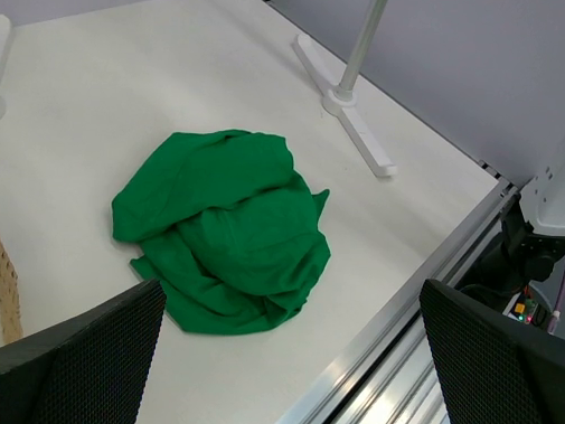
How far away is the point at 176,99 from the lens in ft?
2.278

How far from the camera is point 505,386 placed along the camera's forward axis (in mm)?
87

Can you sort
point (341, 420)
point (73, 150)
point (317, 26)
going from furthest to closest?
point (317, 26) → point (73, 150) → point (341, 420)

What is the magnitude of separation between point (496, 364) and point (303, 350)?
0.413 metres

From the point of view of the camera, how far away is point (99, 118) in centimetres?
63.0

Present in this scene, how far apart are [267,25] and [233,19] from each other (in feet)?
0.234

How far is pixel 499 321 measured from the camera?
10.0 centimetres

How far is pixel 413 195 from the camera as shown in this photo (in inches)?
27.31

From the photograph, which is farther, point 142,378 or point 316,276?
point 316,276

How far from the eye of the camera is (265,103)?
29.31 inches

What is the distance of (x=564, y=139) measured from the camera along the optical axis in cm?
44.2

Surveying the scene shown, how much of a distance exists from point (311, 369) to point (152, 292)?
0.373m

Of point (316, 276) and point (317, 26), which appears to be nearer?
point (316, 276)

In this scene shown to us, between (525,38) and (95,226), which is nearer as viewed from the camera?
(95,226)

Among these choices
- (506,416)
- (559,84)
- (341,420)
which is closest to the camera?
(506,416)

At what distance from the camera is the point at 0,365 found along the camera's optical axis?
77mm

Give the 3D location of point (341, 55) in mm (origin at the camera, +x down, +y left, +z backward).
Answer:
(-350, -133, -989)

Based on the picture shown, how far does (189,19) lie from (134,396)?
84.3 cm

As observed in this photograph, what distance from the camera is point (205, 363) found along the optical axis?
0.449m

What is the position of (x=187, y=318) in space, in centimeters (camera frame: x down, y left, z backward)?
(11.3, 10.1, -46.2)

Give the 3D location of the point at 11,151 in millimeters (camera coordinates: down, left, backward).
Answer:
(-75, 338, -557)

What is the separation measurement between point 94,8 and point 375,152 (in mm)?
546
